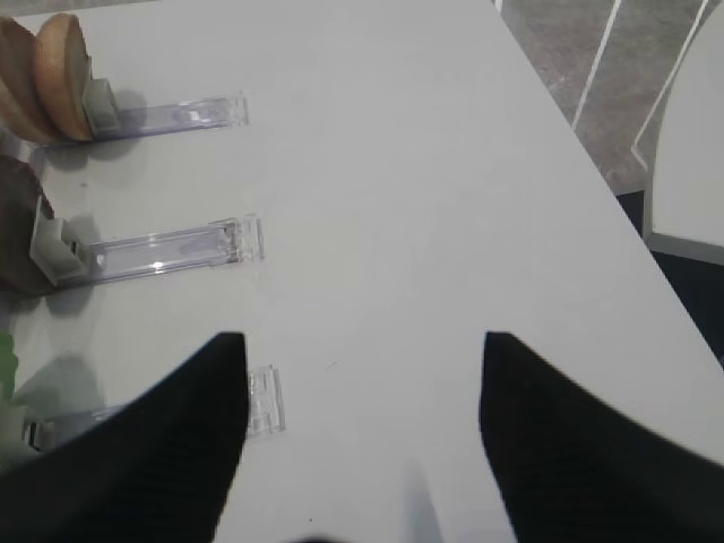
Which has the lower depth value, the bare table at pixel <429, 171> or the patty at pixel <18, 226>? the patty
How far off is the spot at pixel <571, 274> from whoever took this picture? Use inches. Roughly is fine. 15 inches
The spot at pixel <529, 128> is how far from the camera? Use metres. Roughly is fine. 0.47 metres
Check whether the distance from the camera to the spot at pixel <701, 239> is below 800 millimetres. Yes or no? yes
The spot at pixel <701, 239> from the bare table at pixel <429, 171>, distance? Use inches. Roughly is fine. 8 inches
